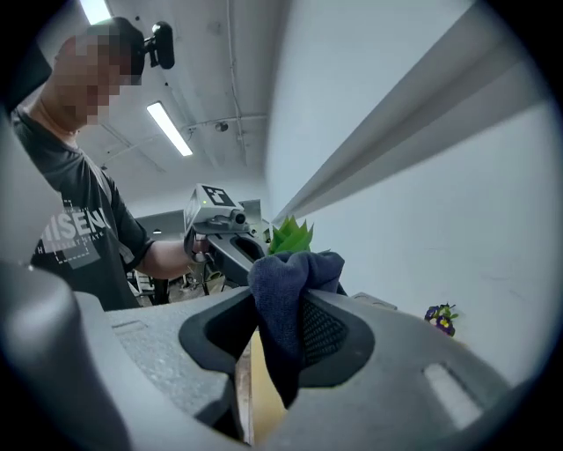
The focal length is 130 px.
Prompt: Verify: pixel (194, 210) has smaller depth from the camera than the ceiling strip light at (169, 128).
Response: yes

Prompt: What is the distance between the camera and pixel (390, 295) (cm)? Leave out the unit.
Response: 45.2

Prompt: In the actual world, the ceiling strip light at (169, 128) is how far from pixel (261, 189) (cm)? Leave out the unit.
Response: 225.4

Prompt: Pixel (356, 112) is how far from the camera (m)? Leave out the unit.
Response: 0.323

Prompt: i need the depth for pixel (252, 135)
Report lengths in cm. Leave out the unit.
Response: 221.1

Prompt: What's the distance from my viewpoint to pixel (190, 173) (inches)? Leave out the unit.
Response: 118.4

